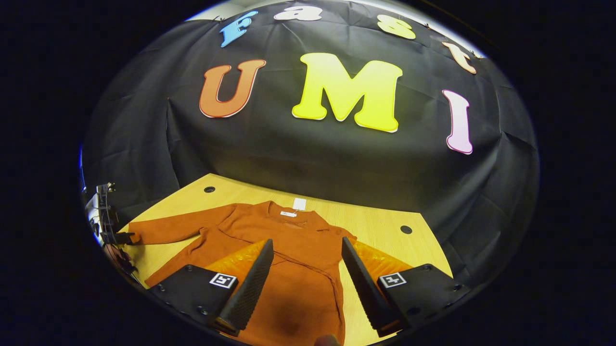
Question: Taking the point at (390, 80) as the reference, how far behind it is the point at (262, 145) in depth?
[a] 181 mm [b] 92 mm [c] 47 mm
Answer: [a] 181 mm

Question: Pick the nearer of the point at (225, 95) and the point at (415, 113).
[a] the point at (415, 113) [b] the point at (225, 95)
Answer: [a] the point at (415, 113)

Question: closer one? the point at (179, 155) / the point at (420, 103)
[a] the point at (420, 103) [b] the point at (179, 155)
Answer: [a] the point at (420, 103)

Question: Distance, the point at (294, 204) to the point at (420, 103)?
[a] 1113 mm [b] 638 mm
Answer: [b] 638 mm

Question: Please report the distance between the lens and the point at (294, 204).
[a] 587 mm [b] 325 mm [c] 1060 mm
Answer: [a] 587 mm

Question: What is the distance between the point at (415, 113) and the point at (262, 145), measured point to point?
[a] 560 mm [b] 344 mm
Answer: [a] 560 mm

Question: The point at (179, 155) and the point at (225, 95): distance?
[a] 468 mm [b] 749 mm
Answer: [a] 468 mm

